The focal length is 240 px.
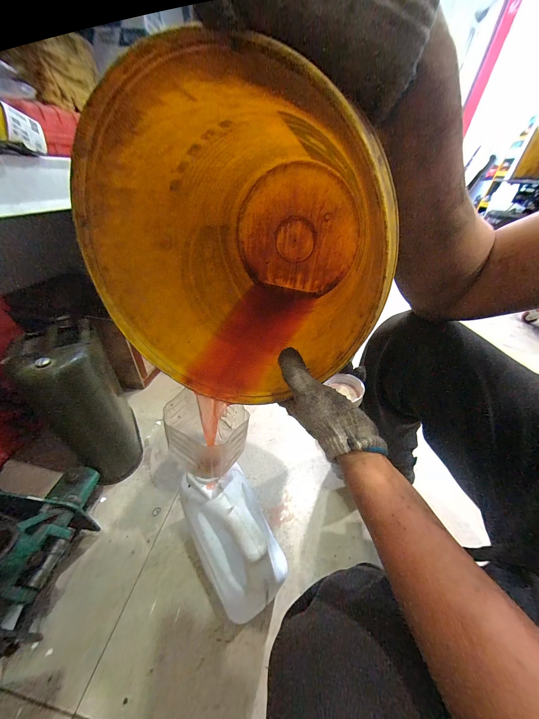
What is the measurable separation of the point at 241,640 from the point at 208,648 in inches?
2.24

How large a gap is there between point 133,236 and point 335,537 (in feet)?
2.27

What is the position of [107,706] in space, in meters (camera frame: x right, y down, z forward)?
(-0.243, 0.520, 0.359)

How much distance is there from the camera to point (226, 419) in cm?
34.3

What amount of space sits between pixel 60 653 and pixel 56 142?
0.80 m

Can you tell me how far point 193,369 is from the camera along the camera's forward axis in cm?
33.6

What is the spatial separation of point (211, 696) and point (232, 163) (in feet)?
2.70

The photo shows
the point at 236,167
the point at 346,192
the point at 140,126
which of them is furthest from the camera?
the point at 346,192

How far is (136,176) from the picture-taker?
26.1 centimetres

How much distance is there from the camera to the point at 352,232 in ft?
1.58

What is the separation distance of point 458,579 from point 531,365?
1621 millimetres

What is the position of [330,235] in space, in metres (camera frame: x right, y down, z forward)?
(0.127, -0.259, 0.497)

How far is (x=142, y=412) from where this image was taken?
30.79 inches

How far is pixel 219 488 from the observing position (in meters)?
0.35

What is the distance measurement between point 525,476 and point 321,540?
0.41 metres

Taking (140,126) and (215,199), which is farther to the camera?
(215,199)

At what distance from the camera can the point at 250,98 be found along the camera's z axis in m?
0.21

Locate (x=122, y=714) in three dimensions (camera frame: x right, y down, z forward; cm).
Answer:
(-21.9, 52.7, 35.5)

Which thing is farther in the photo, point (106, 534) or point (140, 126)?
point (106, 534)

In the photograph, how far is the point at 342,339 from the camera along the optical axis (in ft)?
0.87

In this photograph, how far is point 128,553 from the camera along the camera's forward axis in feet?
1.63

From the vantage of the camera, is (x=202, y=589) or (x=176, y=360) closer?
(x=176, y=360)

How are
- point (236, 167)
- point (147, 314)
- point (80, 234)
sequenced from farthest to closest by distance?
point (236, 167) > point (147, 314) > point (80, 234)
